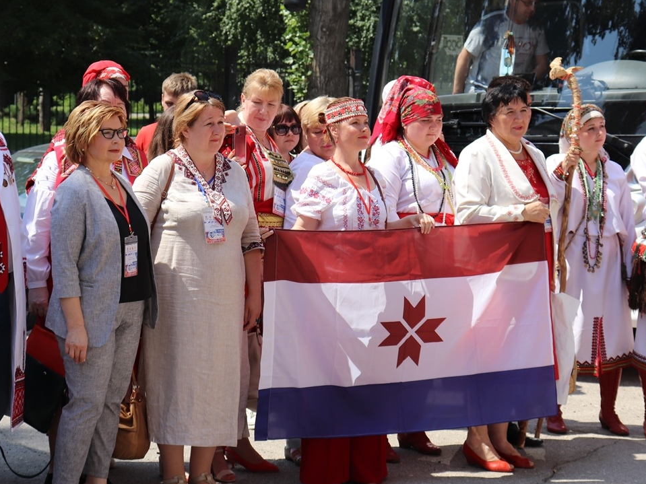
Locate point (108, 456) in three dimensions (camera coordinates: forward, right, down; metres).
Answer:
(4.76, -0.93, 0.94)

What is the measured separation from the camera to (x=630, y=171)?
673 cm

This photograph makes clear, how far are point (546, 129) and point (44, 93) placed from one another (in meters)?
13.5

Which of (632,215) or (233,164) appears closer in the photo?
(233,164)

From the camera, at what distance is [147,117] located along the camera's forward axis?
21388 mm

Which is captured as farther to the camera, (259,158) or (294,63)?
(294,63)

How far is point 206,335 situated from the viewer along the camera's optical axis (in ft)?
16.1

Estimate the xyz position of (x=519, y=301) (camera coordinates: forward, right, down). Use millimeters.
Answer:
(5619, 1001, 302)

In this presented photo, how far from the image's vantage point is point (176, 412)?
16.1 ft

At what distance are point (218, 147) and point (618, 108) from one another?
366cm

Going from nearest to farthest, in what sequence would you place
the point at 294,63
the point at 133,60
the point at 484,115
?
1. the point at 484,115
2. the point at 294,63
3. the point at 133,60

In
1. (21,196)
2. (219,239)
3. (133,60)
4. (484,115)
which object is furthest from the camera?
(133,60)

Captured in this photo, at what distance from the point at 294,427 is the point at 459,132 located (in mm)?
3705

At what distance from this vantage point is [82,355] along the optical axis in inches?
178

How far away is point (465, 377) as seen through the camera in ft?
18.1

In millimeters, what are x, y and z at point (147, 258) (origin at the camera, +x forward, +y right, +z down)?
(4718, -757, 70)

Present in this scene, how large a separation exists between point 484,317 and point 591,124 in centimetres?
156

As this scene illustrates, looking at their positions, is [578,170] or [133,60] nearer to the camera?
[578,170]

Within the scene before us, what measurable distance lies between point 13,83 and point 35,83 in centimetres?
39

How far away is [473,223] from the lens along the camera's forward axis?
18.3ft

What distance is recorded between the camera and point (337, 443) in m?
5.32

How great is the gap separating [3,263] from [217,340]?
1.01m

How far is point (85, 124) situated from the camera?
15.2 ft
